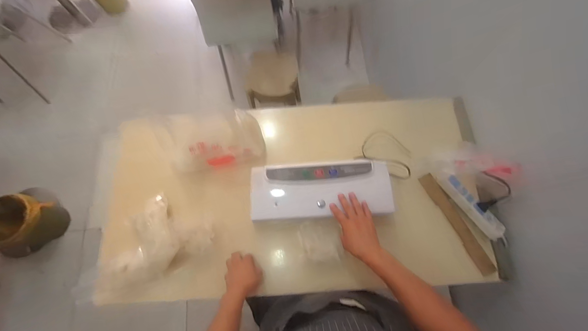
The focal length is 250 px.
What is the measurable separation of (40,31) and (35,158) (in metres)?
0.862

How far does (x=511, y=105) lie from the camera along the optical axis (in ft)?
2.443

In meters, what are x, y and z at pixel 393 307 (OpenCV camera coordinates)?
(0.200, 0.285, 0.508)

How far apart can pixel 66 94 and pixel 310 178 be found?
2.124 meters

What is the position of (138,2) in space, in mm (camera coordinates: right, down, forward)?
(-1175, -1224, 1901)

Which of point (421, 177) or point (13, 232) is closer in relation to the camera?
point (421, 177)

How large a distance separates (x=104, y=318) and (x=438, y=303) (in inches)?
67.95

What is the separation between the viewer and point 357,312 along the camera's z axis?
1.478 feet

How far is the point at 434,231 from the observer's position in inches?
26.91

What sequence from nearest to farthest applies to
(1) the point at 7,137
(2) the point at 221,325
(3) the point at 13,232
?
(2) the point at 221,325, (3) the point at 13,232, (1) the point at 7,137

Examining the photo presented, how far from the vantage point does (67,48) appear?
180.7cm

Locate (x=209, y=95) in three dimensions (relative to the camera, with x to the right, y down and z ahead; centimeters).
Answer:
(-72.0, -59.5, 214.5)

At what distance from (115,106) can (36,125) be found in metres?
0.487

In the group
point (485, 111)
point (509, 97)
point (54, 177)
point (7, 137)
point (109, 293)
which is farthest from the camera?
point (54, 177)

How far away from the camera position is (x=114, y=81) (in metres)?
1.990

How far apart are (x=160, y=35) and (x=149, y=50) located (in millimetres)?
153

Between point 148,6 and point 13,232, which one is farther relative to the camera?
point 148,6

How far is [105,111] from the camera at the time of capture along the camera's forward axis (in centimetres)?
199.7

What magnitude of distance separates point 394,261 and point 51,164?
2354 mm

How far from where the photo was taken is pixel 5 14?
1596 millimetres

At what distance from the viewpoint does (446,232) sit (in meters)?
0.679

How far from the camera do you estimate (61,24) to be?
188.1 centimetres
